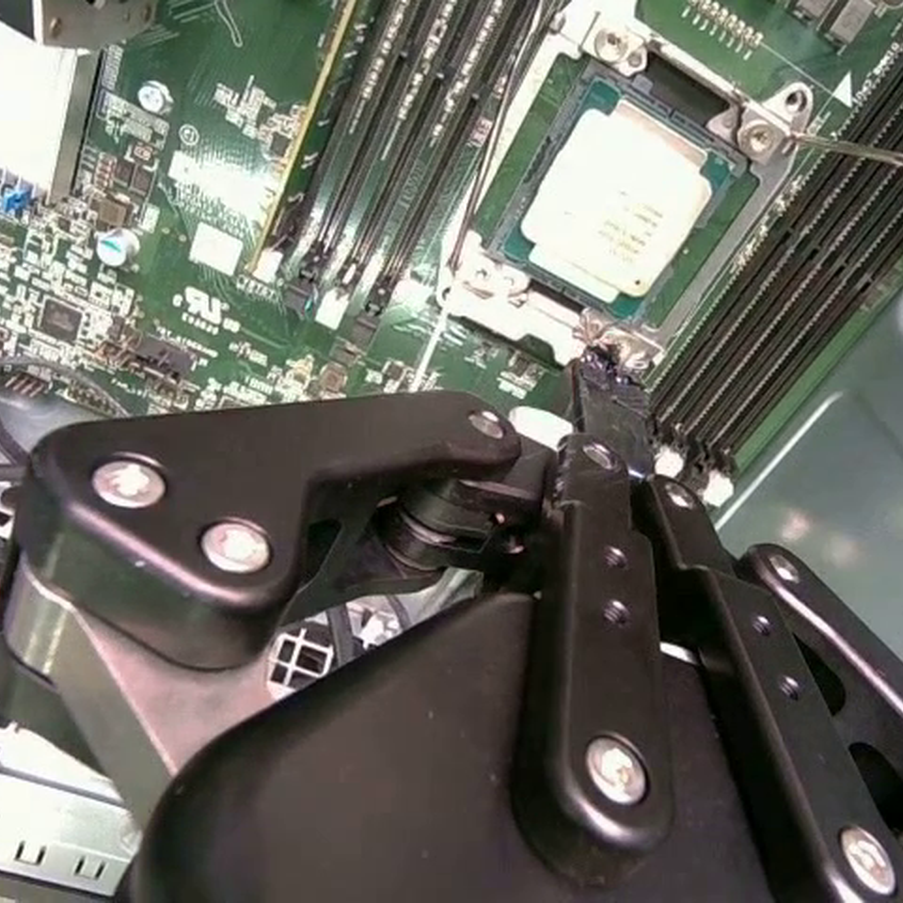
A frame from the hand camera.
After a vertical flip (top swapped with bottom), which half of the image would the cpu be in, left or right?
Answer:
Right.
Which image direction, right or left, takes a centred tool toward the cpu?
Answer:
Right.
